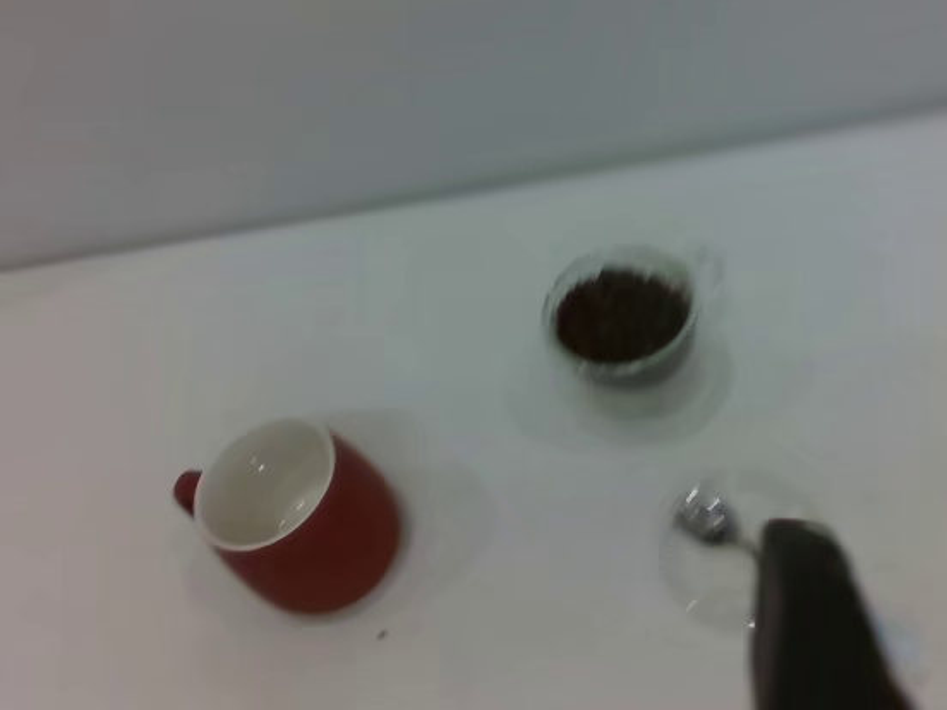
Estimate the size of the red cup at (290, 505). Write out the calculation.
Physical span ≈ 10.7 cm
Edge pixels: (230, 445), (372, 587)
Apparent span = sqrt((372 - 230)^2 + (587 - 445)^2) = 201 px
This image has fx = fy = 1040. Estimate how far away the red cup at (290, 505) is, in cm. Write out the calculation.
Distance from the camera = focal length * physical span / apparent span = 1040 * 10.7 / 201 = 55.4 cm
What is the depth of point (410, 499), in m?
0.613
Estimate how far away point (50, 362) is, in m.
0.780
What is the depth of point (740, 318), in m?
0.624
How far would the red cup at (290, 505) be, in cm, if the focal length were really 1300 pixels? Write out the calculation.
Distance from the camera = focal length * physical span / apparent span = 1300 * 10.7 / 201 = 69.2 cm
